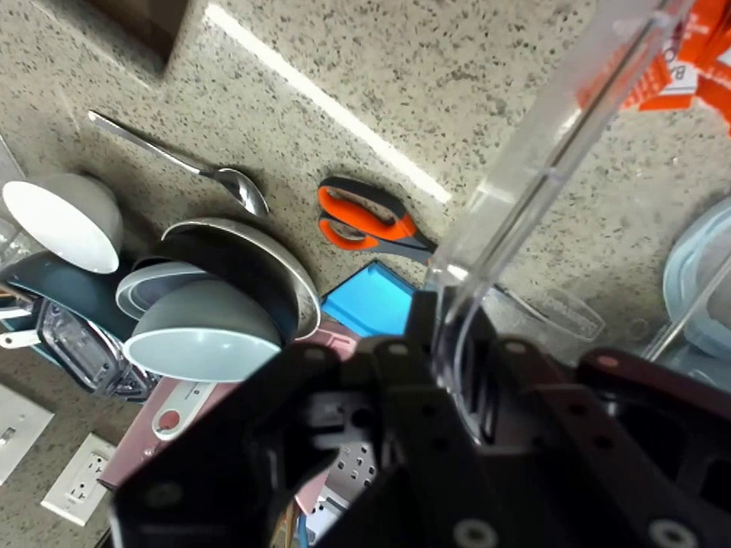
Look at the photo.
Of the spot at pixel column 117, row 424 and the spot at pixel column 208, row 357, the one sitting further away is the spot at pixel column 117, row 424.
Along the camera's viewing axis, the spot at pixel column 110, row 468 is 549 millimetres out.
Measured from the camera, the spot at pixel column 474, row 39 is 307 millimetres away.
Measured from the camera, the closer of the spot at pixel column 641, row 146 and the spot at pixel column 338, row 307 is the spot at pixel column 641, row 146.
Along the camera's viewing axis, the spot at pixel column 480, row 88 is 328 millimetres out.
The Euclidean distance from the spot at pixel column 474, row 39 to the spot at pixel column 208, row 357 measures 375 millimetres.
